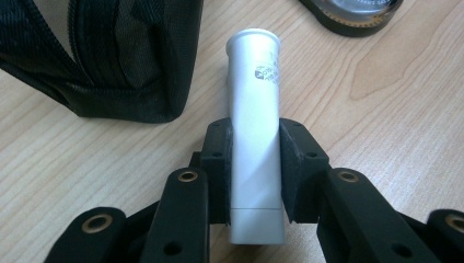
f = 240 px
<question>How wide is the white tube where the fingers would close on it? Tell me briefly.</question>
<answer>1.7 cm, roughly.</answer>
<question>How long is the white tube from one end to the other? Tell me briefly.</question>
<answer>I'd put the white tube at 7.9 cm.</answer>
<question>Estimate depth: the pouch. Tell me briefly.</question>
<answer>7.3 cm from the camera.</answer>
